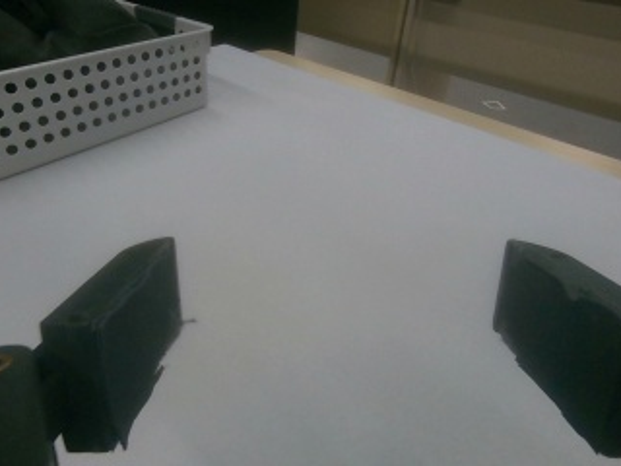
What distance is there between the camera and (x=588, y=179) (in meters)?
0.408

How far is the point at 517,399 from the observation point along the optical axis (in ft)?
0.727

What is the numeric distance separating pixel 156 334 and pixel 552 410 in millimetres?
218

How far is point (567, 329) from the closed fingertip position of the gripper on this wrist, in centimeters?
5.5

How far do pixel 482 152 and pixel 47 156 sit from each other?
0.409 m

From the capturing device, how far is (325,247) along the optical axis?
30.4cm

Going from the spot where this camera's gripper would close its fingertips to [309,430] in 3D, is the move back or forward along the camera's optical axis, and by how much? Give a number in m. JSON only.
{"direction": "forward", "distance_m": 0.088}

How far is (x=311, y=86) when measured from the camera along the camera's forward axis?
0.548 metres

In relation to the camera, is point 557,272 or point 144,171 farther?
point 144,171

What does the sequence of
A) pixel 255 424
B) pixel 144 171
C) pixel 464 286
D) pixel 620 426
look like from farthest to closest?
pixel 144 171 → pixel 464 286 → pixel 255 424 → pixel 620 426

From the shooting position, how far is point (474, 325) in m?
0.259

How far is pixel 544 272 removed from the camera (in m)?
0.083

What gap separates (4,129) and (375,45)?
1.536 meters

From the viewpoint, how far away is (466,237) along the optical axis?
0.324 metres

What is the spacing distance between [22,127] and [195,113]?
169 mm

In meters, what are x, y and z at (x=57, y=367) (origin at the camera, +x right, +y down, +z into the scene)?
(-0.039, 0.021, 0.063)

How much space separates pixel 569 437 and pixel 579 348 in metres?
0.173

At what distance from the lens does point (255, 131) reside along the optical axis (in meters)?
0.435

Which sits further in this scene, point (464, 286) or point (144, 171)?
point (144, 171)

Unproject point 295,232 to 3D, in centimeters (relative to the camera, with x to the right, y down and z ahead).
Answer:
(-1.1, -0.1, 31.5)

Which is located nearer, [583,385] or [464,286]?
[583,385]

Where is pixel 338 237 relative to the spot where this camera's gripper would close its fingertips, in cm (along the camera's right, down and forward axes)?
(1.5, -0.3, 20.0)

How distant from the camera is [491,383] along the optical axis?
22.8 cm

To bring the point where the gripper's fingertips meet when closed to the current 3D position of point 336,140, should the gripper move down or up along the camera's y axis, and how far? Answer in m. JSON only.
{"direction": "up", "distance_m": 0.101}

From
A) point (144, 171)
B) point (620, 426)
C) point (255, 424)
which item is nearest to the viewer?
point (620, 426)

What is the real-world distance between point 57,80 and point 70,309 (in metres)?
0.347

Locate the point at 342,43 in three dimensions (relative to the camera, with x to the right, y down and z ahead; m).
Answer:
(0.128, -0.763, 1.700)
